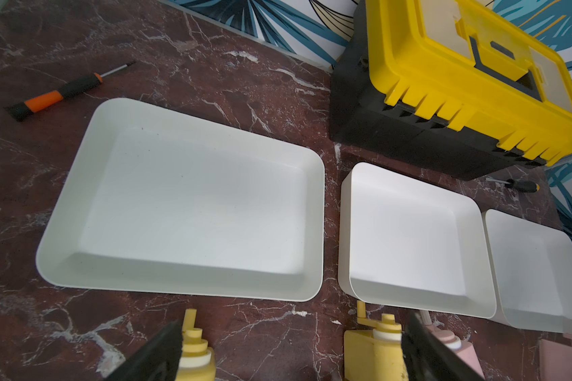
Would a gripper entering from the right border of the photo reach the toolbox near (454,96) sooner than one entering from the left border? Yes
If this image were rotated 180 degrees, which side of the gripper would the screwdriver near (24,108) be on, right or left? Right
